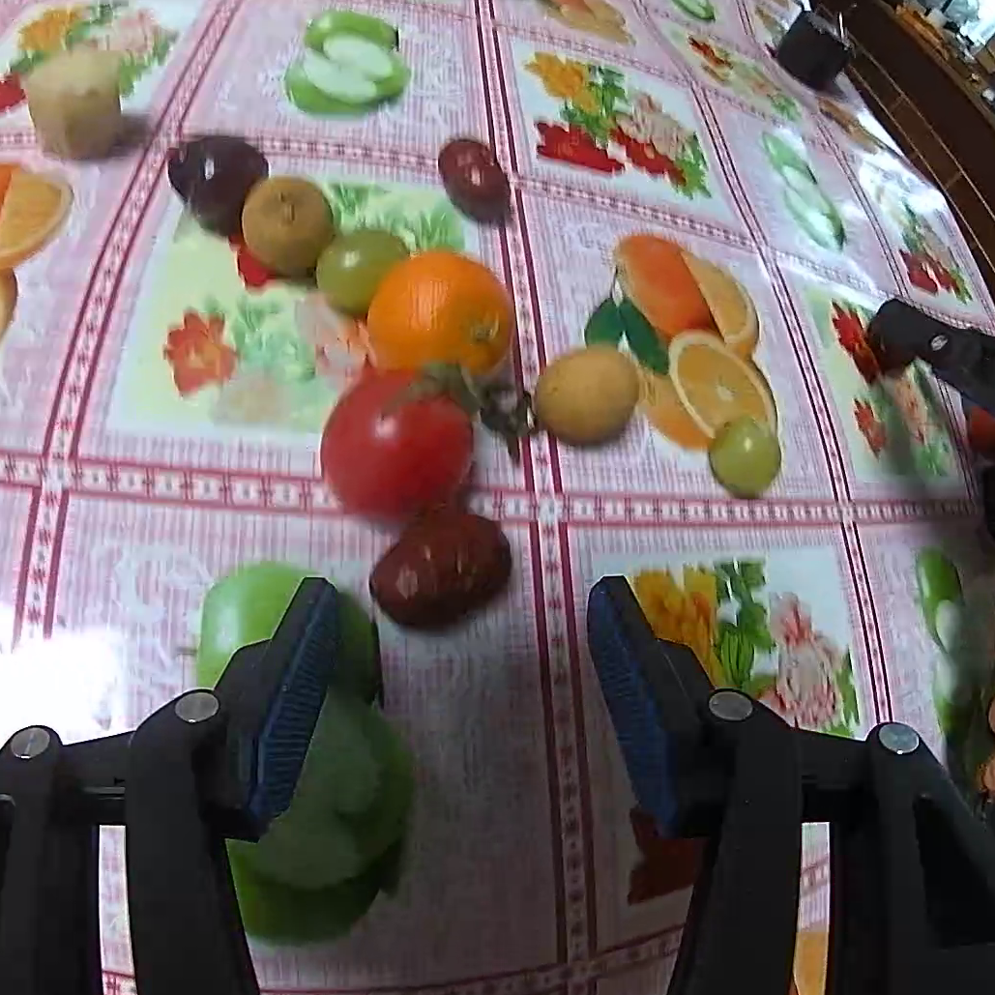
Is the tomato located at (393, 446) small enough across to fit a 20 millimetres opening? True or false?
False
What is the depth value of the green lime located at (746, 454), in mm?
160 millimetres or so.
